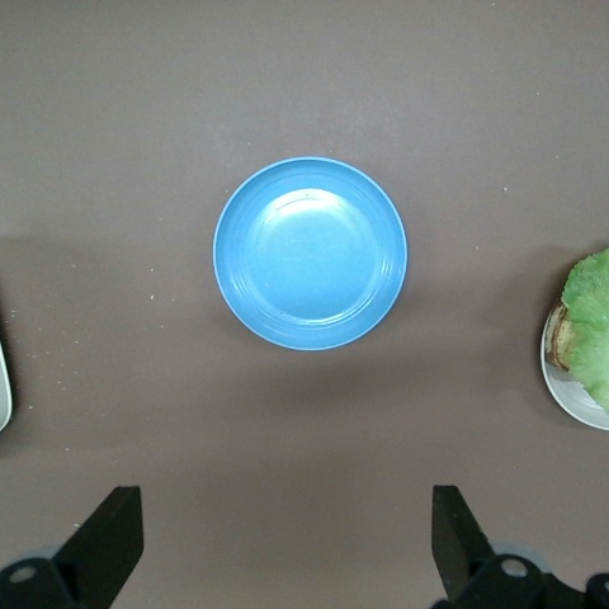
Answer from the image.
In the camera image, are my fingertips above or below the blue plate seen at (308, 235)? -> Below
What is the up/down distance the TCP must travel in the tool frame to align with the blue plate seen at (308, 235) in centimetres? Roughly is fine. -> Up 11 cm
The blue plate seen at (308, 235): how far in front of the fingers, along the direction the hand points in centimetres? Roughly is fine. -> 36 cm
